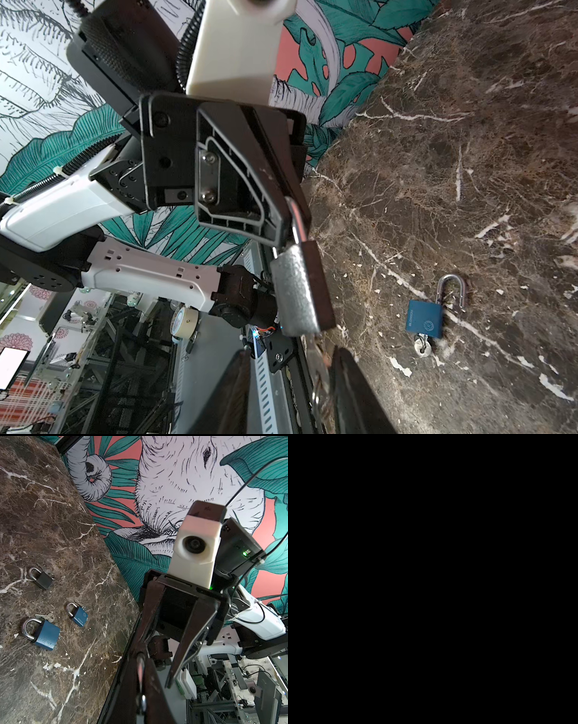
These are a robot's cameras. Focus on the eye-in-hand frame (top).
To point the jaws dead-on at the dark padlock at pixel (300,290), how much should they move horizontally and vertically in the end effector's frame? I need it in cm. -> 0.5cm right, 2.5cm up.
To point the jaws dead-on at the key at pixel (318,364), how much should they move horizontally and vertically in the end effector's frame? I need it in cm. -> 5.1cm right, 29.1cm down.
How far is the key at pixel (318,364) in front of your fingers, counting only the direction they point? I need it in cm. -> 20.1cm.
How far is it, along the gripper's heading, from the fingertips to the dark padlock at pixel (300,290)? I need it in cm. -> 0.7cm.
